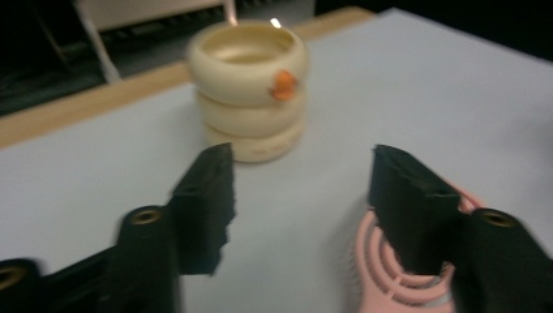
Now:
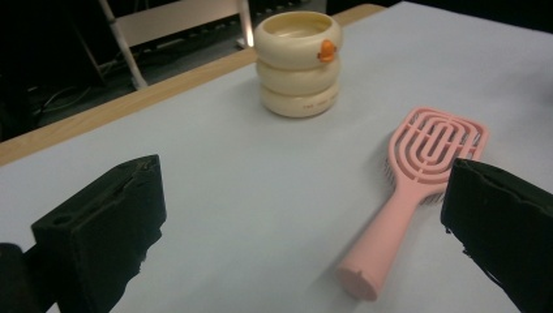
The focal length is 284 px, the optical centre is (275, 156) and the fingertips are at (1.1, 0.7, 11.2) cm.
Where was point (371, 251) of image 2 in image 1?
out of view
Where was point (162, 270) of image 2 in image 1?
out of view
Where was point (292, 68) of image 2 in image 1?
[238, 104]
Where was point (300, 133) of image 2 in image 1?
[247, 187]
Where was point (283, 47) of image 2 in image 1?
[223, 78]
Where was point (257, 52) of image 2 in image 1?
[193, 80]
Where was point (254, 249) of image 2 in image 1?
out of view
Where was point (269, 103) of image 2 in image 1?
[211, 141]
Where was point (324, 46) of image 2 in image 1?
[279, 79]
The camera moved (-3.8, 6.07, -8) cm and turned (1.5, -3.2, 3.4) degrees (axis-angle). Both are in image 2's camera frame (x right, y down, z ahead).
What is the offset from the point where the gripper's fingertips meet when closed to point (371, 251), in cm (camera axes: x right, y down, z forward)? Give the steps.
Match in image 1: out of view, so can't triangulate
Depth ≈ 18.7 cm
Right of the camera = (x − centre x) × depth ÷ focal length = (371 − 275) × 18.7 ÷ 284 = 6.3 cm
Down from the camera = (y − centre y) × depth ÷ focal length = (251 − 156) × 18.7 ÷ 284 = 6.3 cm
Offset = (right, down, depth) − fingertips = (6.3, 6.3, 18.7) − (1.1, 0.7, 11.2) = (5.2, 5.6, 7.5) cm
Between the fingers? no
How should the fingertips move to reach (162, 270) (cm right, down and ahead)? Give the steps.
Match in image 1: out of view, so can't triangulate
Depth ≈ 22.4 cm
Right of the camera = (x − centre x) × depth ÷ focal length = (162 − 275) × 22.4 ÷ 284 = -8.9 cm
Down from the camera = (y − centre y) × depth ÷ focal length = (270 − 156) × 22.4 ÷ 284 = 9.0 cm
Offset = (right, down, depth) − fingertips = (-8.9, 9.0, 22.4) − (1.1, 0.7, 11.2) = (-10.0, 8.3, 11.2) cm
Between the fingers? no
